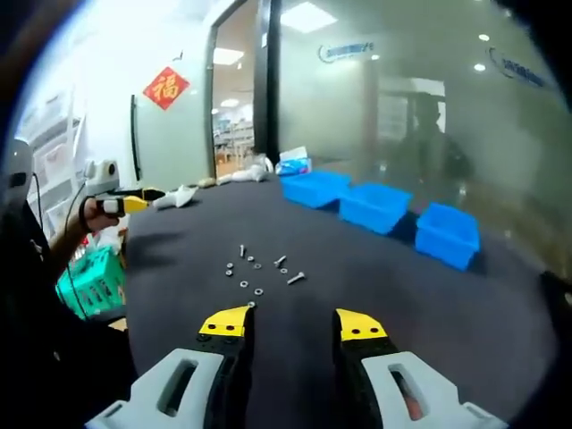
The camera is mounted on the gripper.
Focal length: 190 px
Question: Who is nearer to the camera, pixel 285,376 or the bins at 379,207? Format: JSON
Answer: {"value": "pixel 285,376"}

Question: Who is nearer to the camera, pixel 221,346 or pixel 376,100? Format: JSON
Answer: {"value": "pixel 221,346"}

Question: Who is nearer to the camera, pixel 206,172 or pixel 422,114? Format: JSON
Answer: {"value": "pixel 422,114"}

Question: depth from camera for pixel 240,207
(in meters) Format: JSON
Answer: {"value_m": 0.44}

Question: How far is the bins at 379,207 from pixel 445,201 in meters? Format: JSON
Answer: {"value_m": 0.32}

